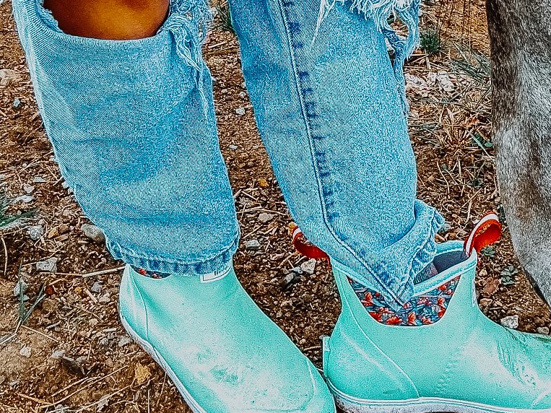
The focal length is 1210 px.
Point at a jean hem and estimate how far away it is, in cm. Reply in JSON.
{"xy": [172, 263], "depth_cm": 111.3}
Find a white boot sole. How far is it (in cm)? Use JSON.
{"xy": [469, 409], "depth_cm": 118.6}
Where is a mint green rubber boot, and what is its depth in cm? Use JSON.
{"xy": [455, 358], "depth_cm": 117.1}
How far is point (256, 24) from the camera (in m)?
1.06
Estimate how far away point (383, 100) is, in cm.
108.7
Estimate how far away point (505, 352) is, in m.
1.19
